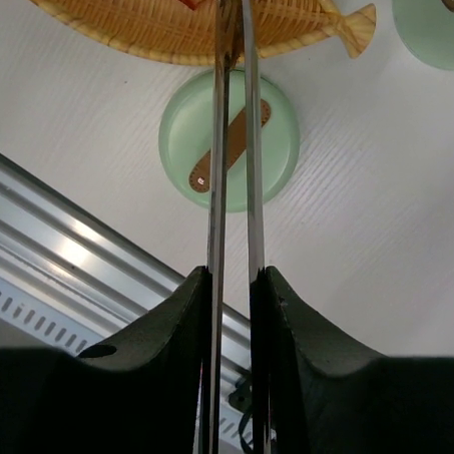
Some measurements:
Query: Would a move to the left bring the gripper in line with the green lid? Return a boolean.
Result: True
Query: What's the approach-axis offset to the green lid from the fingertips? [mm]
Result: About 155mm.
